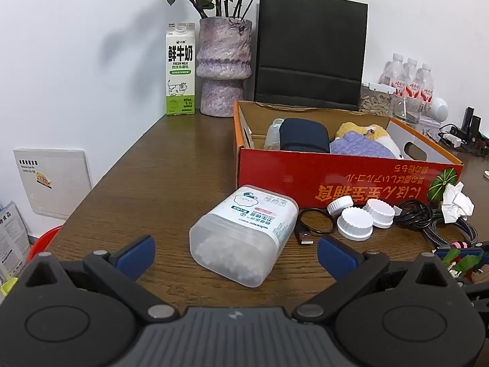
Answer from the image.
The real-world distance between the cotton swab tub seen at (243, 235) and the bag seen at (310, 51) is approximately 20 inches.
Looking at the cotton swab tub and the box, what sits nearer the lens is the cotton swab tub.
